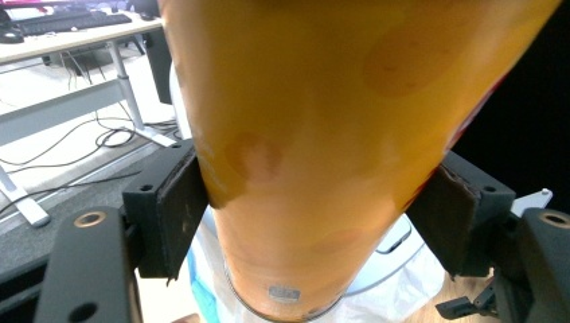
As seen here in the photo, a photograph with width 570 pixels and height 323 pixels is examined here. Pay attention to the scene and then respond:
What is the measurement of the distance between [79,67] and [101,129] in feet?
3.424

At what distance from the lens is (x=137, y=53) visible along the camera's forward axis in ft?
10.466

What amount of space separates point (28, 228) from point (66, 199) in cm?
19.3

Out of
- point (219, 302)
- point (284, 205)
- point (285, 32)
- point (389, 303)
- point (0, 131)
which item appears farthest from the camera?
point (0, 131)

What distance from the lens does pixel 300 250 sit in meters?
0.081

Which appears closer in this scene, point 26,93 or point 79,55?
point 26,93

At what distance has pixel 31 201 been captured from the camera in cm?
140.9

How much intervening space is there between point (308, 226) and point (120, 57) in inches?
78.96

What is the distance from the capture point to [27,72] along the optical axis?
2.829 m

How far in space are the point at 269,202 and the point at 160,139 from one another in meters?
1.990

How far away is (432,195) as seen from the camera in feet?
0.290

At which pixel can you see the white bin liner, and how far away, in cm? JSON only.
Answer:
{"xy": [403, 294], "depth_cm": 20.8}

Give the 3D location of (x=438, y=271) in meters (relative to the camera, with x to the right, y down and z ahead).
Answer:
(0.118, 0.084, 0.222)

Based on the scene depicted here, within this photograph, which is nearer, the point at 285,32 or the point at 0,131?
the point at 285,32

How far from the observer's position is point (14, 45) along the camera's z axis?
109.9 cm

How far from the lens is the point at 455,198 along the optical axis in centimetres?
7.9

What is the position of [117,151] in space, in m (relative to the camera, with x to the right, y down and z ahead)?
(-1.045, -0.064, 1.812)

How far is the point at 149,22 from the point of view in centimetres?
146.8
